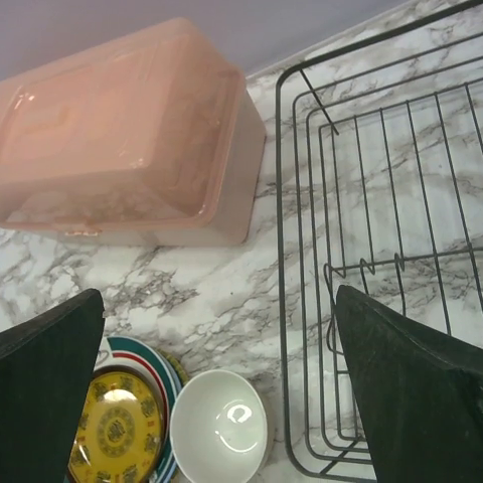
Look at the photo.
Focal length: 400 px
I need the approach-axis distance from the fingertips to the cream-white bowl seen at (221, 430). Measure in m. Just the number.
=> 0.048
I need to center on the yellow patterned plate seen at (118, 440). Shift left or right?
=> left
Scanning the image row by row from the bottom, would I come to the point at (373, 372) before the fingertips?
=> yes
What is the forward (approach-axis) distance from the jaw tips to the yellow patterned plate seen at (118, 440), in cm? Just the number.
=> 4.3
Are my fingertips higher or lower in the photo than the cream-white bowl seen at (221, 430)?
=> higher
